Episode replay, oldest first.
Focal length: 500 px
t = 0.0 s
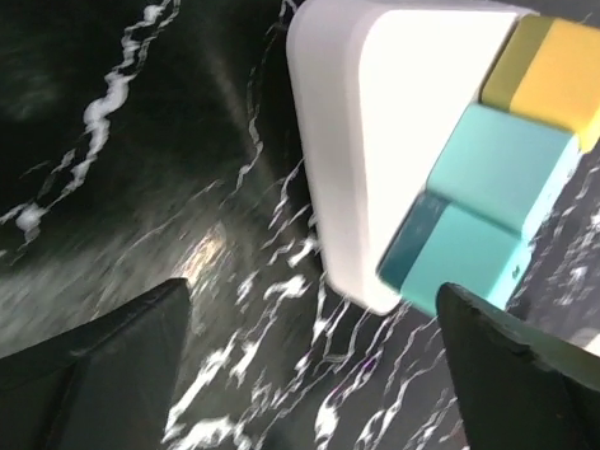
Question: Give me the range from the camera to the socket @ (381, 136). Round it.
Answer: 0.16 metres from the camera.

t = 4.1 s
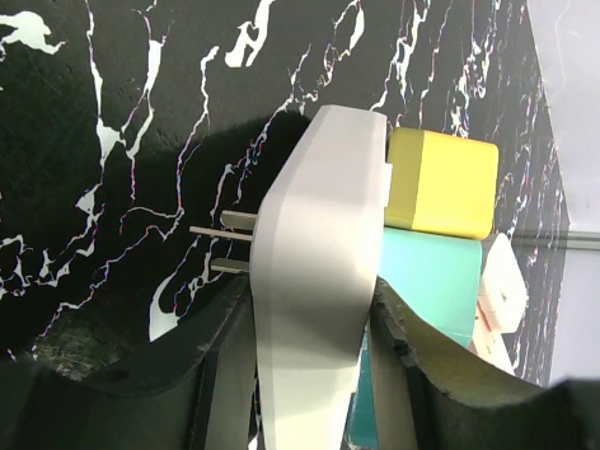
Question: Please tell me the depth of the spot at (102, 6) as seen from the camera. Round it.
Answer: About 0.15 metres from the camera.

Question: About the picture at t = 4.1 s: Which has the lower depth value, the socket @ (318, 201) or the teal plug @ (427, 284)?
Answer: the socket

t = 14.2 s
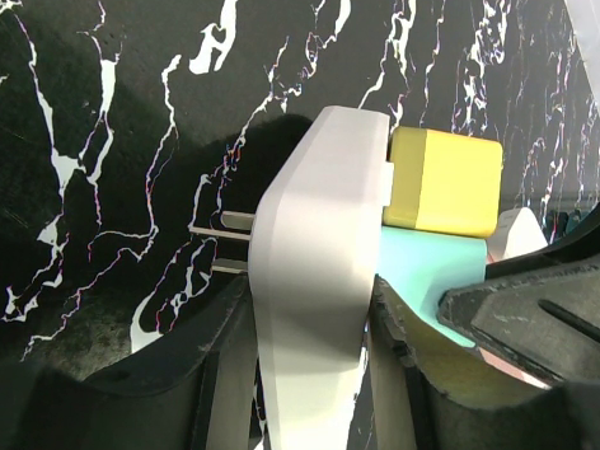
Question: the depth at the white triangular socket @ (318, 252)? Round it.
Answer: Close to 0.12 metres.

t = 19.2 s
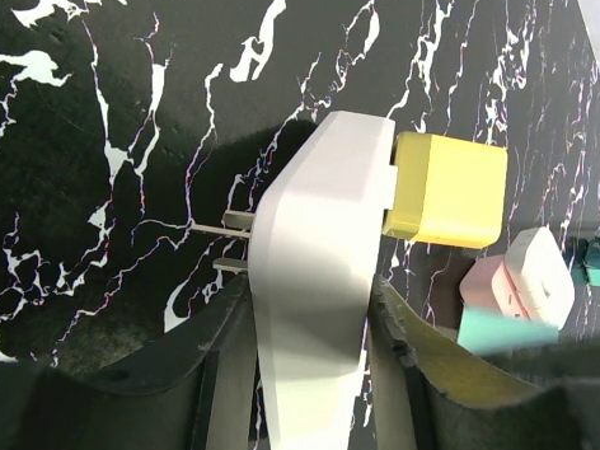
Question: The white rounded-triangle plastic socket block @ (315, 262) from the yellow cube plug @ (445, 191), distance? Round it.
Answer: Roughly 0.09 metres in a straight line.

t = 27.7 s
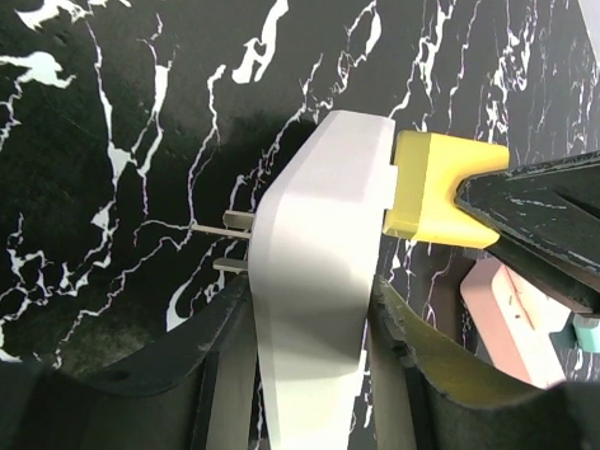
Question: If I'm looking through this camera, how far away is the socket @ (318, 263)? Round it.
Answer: I'd estimate 0.12 metres.

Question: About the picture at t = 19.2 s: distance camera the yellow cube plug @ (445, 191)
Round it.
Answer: It's 0.19 metres away.

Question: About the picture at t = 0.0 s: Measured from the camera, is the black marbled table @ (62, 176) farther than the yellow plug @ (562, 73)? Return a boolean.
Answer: False

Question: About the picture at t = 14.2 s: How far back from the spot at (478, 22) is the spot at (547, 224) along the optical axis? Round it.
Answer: Looks like 0.15 metres.

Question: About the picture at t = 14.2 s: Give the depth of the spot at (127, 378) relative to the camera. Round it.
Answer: Roughly 0.07 metres.

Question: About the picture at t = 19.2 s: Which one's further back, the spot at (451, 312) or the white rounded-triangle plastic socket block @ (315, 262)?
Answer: The spot at (451, 312) is the more distant one.

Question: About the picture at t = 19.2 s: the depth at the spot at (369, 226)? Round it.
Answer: 0.12 metres, roughly.

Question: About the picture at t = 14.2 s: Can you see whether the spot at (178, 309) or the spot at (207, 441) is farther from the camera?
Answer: The spot at (178, 309) is more distant.

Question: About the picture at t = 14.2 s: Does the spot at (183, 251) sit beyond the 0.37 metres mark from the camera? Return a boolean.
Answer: False

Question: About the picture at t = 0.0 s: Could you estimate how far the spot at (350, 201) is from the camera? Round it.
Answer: Depth: 0.18 metres.

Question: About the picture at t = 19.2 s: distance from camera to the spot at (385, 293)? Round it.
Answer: 0.13 metres from the camera.

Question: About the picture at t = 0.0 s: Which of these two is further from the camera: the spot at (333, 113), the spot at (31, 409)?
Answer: It would be the spot at (333, 113).

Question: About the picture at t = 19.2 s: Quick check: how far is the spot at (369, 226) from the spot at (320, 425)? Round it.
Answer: About 0.09 metres.

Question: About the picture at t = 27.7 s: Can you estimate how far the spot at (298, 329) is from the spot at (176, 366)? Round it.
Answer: It's about 0.06 metres.

